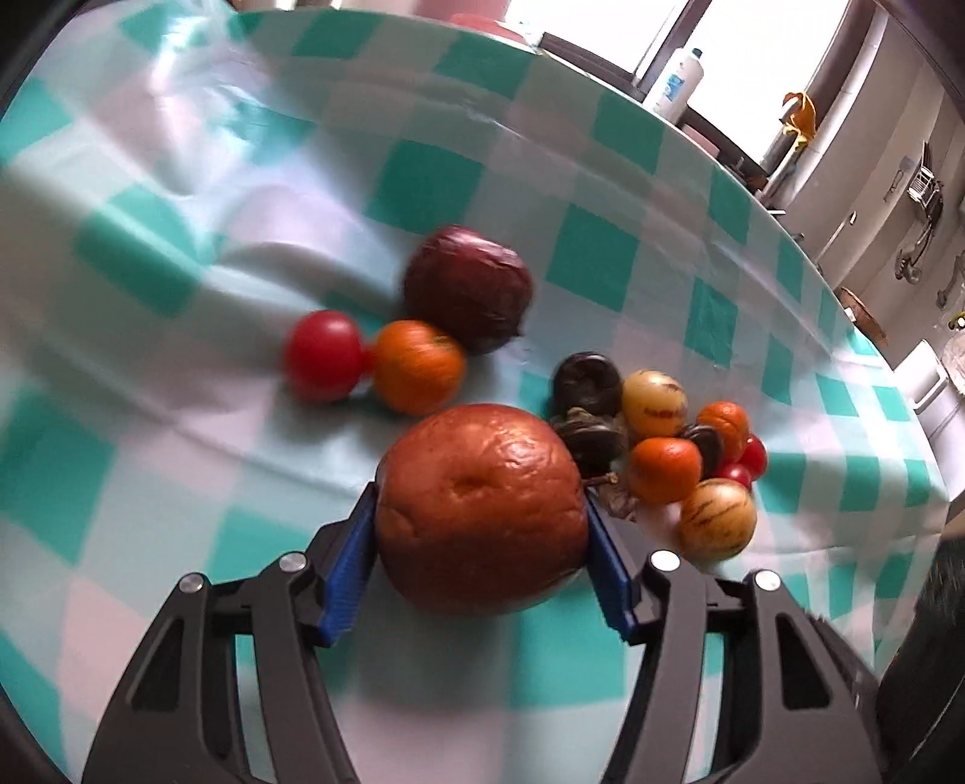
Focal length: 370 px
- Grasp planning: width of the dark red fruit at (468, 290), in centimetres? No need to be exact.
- Approximately 6 centimetres
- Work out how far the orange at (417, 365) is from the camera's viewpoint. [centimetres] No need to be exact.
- Approximately 15 centimetres
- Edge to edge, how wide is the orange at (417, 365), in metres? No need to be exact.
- Approximately 0.04 metres
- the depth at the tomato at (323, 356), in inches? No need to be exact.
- Approximately 5 inches
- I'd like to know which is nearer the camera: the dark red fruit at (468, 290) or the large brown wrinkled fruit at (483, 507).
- The large brown wrinkled fruit
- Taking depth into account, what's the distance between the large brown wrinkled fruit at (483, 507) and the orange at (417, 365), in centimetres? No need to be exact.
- Approximately 8 centimetres
